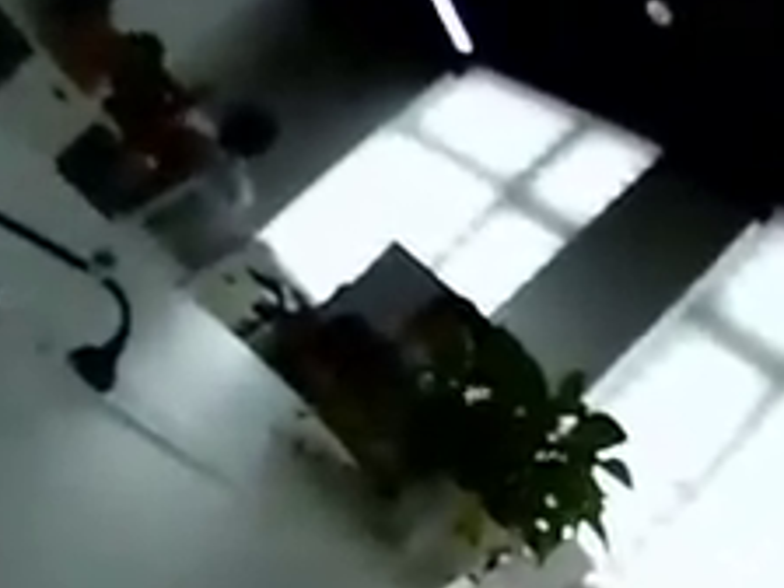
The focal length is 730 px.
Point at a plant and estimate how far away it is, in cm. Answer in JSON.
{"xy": [502, 432], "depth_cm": 102.6}
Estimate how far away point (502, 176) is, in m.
3.81
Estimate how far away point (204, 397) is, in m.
0.73
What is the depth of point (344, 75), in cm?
493.9
